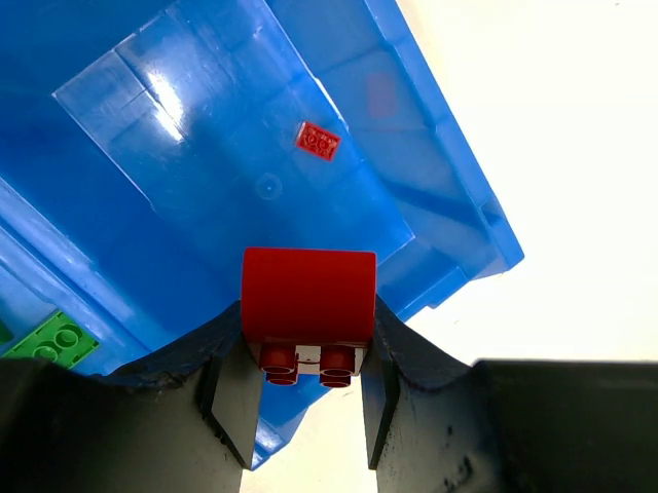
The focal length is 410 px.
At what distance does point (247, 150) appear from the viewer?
24.4cm

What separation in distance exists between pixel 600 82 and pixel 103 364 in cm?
40.2

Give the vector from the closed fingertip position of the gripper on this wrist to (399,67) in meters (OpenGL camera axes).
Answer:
(0.032, 0.085, -0.001)

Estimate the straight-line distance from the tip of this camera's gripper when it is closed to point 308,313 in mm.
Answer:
50

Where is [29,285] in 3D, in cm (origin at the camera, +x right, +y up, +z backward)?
(-10.2, -1.2, -13.5)

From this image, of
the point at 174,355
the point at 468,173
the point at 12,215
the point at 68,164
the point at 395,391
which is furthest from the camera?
the point at 68,164

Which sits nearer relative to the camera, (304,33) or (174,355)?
(174,355)

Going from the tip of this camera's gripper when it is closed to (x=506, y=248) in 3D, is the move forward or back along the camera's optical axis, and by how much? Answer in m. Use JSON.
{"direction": "forward", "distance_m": 0.036}

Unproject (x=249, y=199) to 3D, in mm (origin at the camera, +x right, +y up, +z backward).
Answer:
(-50, 32, -253)

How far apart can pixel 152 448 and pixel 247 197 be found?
0.21 metres

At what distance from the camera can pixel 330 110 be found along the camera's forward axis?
0.25 meters

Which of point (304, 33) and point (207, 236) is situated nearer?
point (304, 33)

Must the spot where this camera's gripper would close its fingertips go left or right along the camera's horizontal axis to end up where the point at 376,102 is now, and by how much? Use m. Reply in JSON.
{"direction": "right", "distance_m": 0.028}

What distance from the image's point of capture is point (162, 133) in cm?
22.9

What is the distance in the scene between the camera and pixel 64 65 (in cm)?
19.4

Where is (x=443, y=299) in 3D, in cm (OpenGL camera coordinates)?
(7.2, -3.1, -25.2)

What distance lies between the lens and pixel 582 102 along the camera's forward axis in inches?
11.75

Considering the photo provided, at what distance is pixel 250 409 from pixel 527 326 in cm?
31.0

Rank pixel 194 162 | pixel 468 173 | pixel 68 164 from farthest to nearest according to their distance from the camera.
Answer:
pixel 194 162 > pixel 68 164 > pixel 468 173

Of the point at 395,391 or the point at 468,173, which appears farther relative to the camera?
the point at 468,173

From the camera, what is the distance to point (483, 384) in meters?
0.04

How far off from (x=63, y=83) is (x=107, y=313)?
0.14 metres

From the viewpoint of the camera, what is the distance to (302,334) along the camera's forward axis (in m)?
0.10

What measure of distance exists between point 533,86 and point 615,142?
0.307 ft

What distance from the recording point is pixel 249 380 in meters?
0.11

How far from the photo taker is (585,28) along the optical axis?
28.1 cm

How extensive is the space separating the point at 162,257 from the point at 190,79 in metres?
0.10
